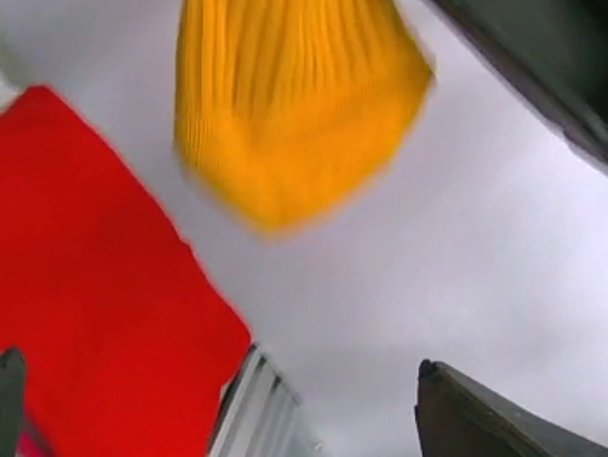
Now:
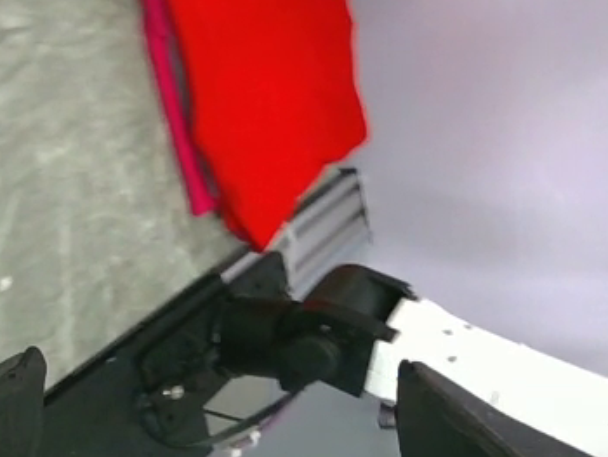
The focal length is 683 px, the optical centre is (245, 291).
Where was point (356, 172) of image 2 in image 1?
[257, 347]
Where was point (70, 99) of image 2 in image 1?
out of view
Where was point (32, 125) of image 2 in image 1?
out of view
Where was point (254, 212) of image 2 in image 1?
out of view
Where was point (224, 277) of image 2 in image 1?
out of view
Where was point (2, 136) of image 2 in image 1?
out of view
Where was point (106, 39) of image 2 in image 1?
out of view
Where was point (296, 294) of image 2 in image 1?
out of view
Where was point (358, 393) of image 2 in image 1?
out of view
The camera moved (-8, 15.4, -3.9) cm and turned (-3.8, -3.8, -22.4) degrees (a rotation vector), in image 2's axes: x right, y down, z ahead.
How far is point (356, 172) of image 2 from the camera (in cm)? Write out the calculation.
Same point in image 1: (257, 347)
Lens distortion: small
Without the rotation = (257, 347) rotated by (3.8, 3.8, 22.4) degrees = (288, 312)
Parallax in y = 312 - 172 = 140 px
Pixels from centre = 312 - 291 = 21 px
Depth = (focal length · move down - pixels from centre · move ahead) / parallax = (683 · 15.4 - 21 · (-3.9)) / 140 = (10518.2 - (-81.9)) / 140 = 10600.1 / 140 = 75.7 cm
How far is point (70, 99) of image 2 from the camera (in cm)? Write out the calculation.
Same point in image 1: out of view, so can't triangulate
Estimated depth ≈ 42.5 cm
